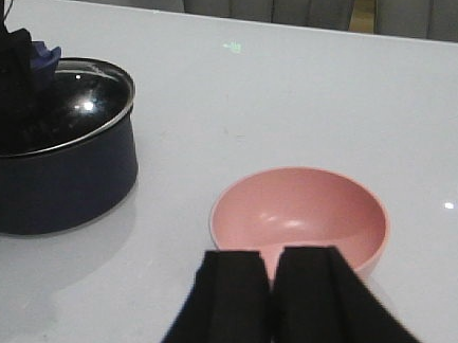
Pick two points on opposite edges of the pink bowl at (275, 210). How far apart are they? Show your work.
Physical span ~ 13.1 cm
Edge pixels: (210, 224), (387, 222)
Span in the image = sqrt((387 - 210)**2 + (224 - 222)**2) = 177 px
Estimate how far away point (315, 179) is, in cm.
44.8
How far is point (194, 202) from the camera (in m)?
0.50
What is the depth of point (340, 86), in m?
0.72
